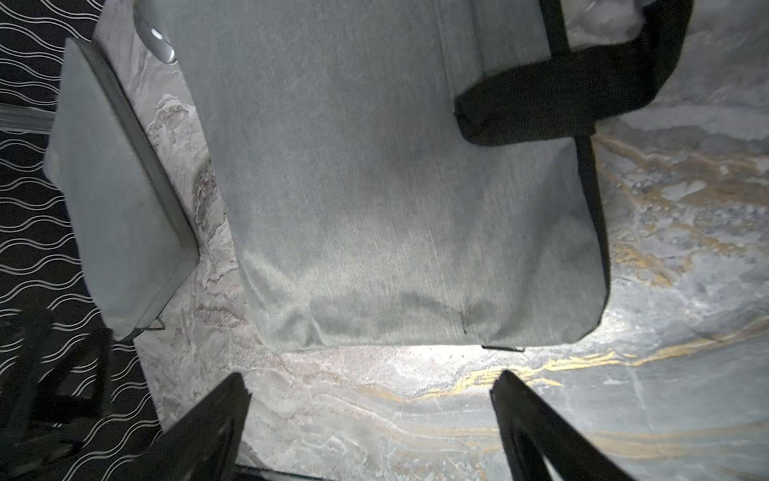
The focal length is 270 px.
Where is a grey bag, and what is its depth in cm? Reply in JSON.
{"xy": [137, 247], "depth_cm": 40.3}
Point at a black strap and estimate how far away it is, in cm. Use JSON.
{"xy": [548, 99], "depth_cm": 13.4}
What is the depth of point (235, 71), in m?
0.233
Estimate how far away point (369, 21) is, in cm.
17.0
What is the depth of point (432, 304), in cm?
18.2
